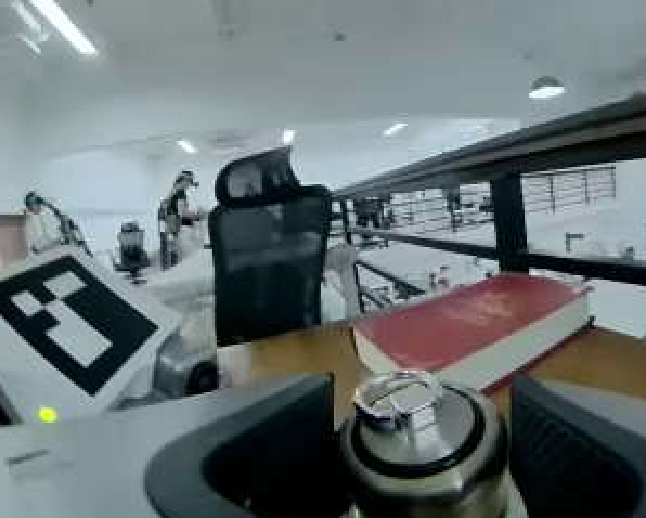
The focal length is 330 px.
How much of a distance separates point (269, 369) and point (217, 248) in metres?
0.823

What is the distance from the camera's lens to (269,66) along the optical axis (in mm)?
3808

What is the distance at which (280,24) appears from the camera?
11.617 ft

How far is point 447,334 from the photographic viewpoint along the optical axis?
0.318m

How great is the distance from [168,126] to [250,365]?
446.2cm

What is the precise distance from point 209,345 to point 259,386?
0.197 ft

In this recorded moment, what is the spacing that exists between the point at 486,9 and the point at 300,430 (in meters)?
4.525

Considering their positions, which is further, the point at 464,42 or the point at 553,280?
the point at 464,42

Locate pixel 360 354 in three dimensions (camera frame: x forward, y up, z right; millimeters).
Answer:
(399, -118, 43)

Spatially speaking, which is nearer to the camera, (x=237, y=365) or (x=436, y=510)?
(x=436, y=510)

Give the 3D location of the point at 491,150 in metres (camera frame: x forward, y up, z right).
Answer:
(0.526, 0.202, 0.304)

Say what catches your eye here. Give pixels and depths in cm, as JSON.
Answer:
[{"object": "steel lid", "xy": [421, 436], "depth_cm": 8.1}]

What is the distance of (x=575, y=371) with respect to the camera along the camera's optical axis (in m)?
0.256

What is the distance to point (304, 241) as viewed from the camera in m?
0.996

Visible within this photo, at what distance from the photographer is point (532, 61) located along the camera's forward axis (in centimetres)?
372.0

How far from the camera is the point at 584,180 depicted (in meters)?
4.336

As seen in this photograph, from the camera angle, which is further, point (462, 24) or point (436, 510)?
point (462, 24)

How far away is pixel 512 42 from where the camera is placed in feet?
11.299
